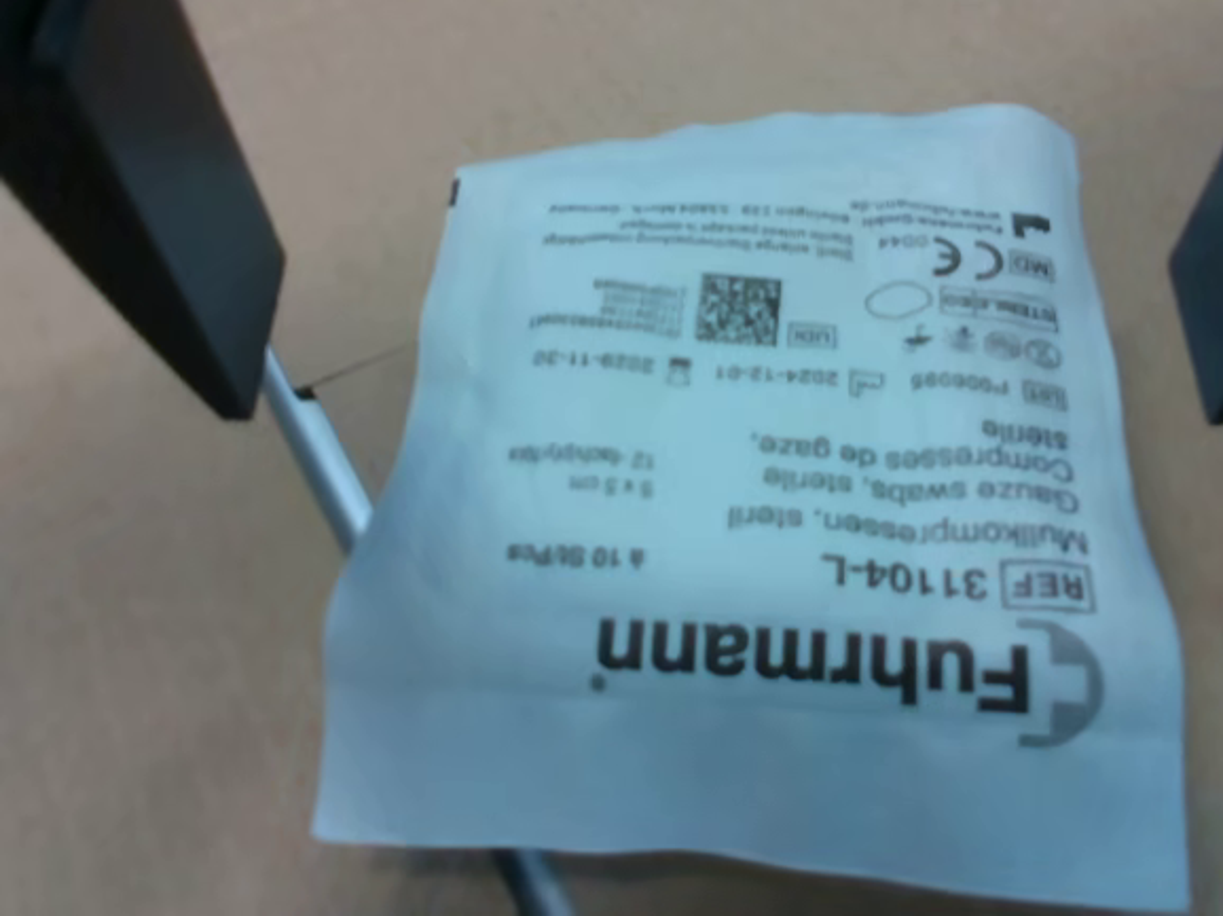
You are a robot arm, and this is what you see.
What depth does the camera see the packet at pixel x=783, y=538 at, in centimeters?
roughly 11.4 centimeters
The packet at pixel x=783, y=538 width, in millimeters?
roughly 68 millimeters
